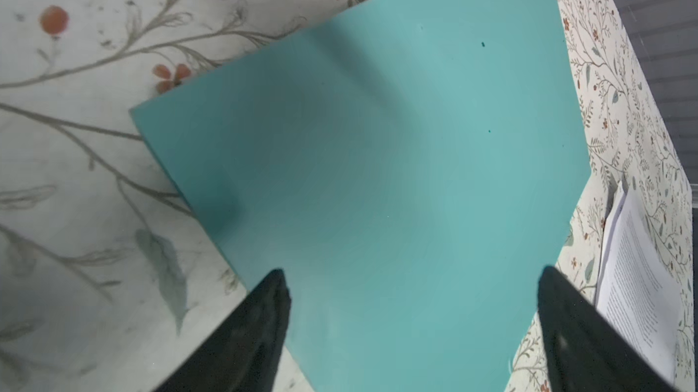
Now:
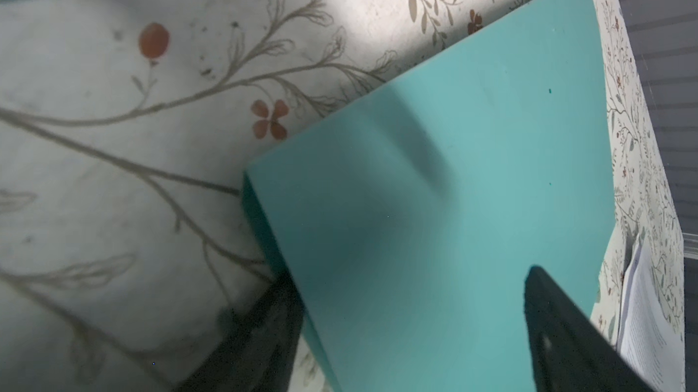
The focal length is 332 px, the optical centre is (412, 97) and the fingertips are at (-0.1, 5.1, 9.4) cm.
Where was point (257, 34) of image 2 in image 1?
[153, 10]
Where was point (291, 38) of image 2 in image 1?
[189, 11]
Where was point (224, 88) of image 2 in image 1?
[125, 55]
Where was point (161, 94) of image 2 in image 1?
[65, 62]
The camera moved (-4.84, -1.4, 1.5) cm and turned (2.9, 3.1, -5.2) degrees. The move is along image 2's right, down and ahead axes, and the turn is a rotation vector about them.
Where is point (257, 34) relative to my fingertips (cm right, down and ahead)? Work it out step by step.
In image 1: (153, 10)
Lens distortion: small
With the camera's turn undone = (153, 10) rotated by (-2.9, -3.1, 5.2) degrees = (135, 0)
Shift in x = 135 - 257 = -122 px
Pixels from centre = 135 - 412 = -277 px
Depth = (focal length * move right - pixels from centre * move ahead) / shift = (332 * (-4.84) - (-277) * 1.5) / (-122) = (-1606.88 - (-415.5)) / (-122) = -1191.38 / (-122) = 9.8 cm
Right of the camera ≈ -4.6 cm
Down from the camera ≈ -1.7 cm
From the fingertips = (right, down, depth) - fingertips = (-4.6, -1.7, 9.8) - (-0.1, 5.1, 9.4) = (-4.5, -6.8, 0.4) cm
Would closing now pinch that exact spot? no
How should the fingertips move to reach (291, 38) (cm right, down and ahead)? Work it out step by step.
In image 1: (189, 11)
Lens distortion: small
With the camera's turn undone = (189, 11) rotated by (-2.9, -3.1, 5.2) degrees = (174, 5)
Shift in x = 174 - 291 = -117 px
Pixels from centre = 174 - 412 = -238 px
Depth = (focal length * move right - pixels from centre * move ahead) / shift = (332 * (-4.84) - (-238) * 1.5) / (-117) = (-1606.88 - (-357)) / (-117) = -1249.88 / (-117) = 10.7 cm
Right of the camera = (x - centre x) * depth / focal length = (291 - 412) * 10.7 / 332 = -3.9 cm
Down from the camera = (y - centre y) * depth / focal length = (38 - 97) * 10.7 / 332 = -1.9 cm
From the fingertips = (right, down, depth) - fingertips = (-3.9, -1.9, 10.7) - (-0.1, 5.1, 9.4) = (-3.8, -7.0, 1.3) cm
Would closing now pinch that exact spot? no
